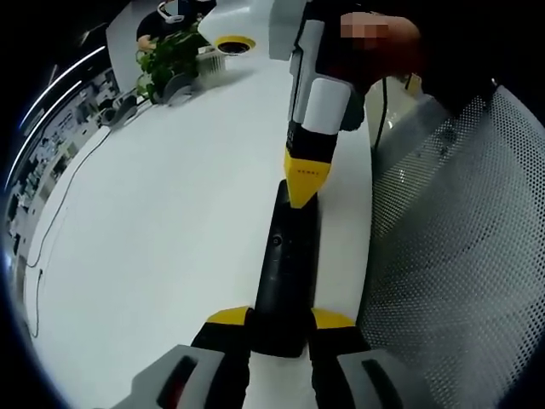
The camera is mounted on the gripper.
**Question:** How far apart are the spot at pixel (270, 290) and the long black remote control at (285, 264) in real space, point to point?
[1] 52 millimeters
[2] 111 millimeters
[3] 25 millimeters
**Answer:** 3

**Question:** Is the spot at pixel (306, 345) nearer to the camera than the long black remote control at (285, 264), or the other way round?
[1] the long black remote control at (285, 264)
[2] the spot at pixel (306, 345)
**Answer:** 2

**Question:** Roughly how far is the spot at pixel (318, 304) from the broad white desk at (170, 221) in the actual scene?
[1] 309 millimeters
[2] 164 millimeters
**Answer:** 2

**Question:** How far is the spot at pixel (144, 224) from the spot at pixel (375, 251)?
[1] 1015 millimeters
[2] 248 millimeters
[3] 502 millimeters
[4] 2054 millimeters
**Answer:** 2

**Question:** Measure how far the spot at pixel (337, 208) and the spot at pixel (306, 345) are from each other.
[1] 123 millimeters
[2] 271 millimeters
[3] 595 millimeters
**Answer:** 1

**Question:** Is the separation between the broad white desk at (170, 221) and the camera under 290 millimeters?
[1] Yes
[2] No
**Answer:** 1

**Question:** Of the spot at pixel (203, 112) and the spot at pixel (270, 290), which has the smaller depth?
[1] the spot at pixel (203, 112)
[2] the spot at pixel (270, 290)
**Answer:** 2

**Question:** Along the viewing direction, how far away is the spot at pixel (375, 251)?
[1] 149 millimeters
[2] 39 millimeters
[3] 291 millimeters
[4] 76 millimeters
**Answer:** 1

